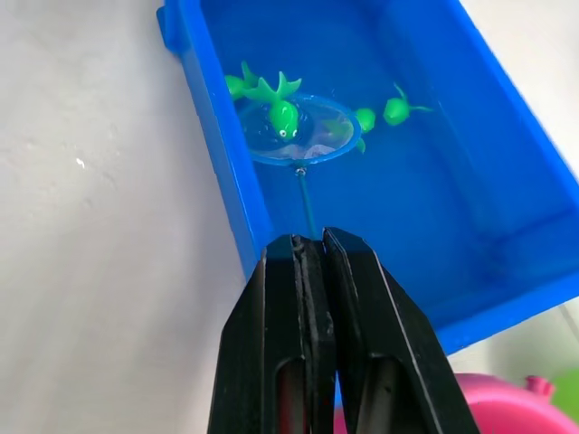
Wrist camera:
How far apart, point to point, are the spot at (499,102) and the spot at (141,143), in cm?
~22 cm
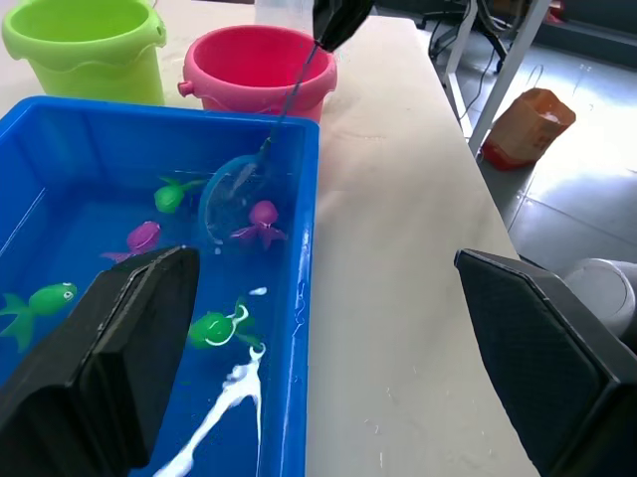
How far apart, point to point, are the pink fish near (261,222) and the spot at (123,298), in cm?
~18 cm
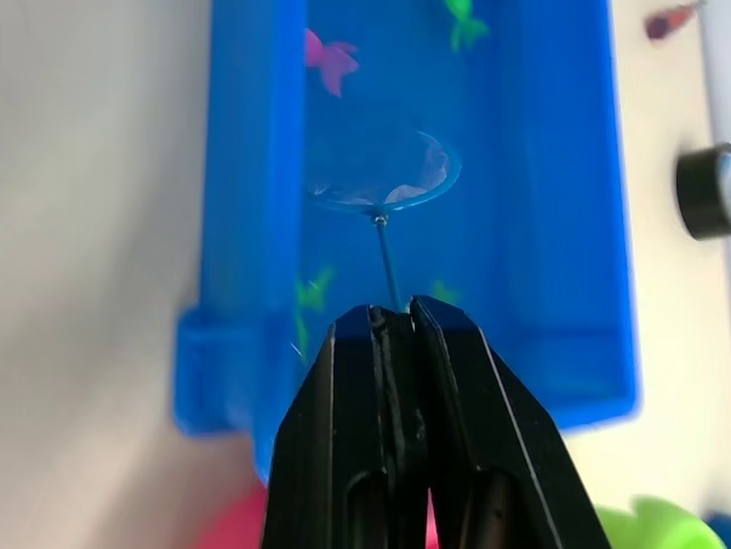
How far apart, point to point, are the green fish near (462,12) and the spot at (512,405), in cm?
~24 cm
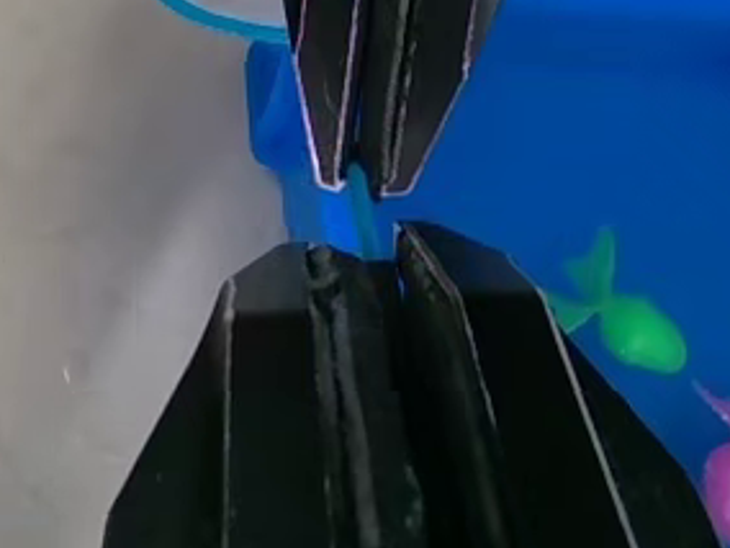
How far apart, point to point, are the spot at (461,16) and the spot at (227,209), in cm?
~16 cm
